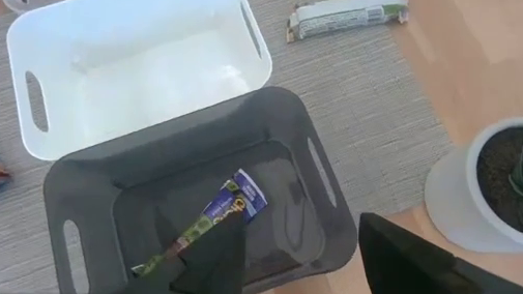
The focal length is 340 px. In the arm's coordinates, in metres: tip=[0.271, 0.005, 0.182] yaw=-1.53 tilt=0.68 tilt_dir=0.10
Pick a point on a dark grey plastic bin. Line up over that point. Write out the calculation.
Dark grey plastic bin: pixel (80, 198)
Spot straight below the gripper: (288, 268)
Offset right in the image ≈ -0.155 m
Offset up in the image ≈ 0.047 m
Image right, in the arm's axes = (cos(yaw), sin(yaw)) = (cos(-1.53), sin(-1.53)) = (0.041, -0.999)
Image up, in the arm's axes = (-sin(yaw), cos(yaw)) = (0.999, 0.041)
Move = offset right × image right + offset up × image up = -0.155 × (0.041, -0.999) + 0.047 × (0.999, 0.041) = (0.041, 0.157) m
Goal = tip + move = (0.271, 0.005) + (0.041, 0.157) = (0.312, 0.162) m
Distance to move = √(0.041² + 0.157²) = 0.162 m
Lined up already (within 0.02 m)? 0.162 ≥ 0.02, so no
